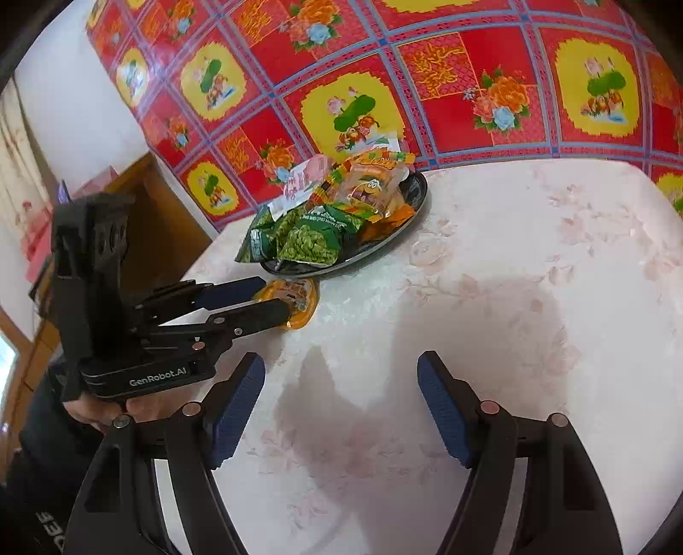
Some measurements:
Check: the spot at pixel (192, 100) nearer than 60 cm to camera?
yes

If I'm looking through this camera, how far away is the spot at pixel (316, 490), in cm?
9.8

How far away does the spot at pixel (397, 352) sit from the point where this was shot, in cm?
13.5

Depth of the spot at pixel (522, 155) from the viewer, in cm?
20.5

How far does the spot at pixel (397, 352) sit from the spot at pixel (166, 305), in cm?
17.1

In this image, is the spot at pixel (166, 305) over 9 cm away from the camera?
yes

